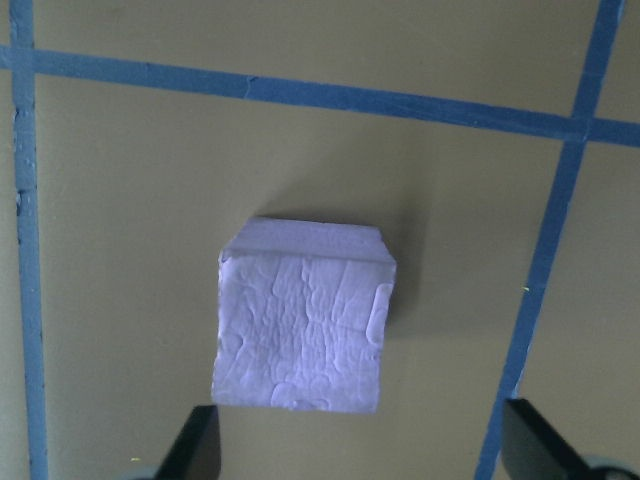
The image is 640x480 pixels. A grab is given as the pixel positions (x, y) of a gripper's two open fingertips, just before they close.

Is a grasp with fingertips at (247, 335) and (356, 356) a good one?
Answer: No

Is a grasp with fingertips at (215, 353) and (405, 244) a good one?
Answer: Yes

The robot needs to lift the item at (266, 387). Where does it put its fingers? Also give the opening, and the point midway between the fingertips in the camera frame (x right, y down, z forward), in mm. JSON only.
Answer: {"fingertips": [[207, 292], [405, 309]], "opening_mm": 79, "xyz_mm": [-7, 25, 185]}

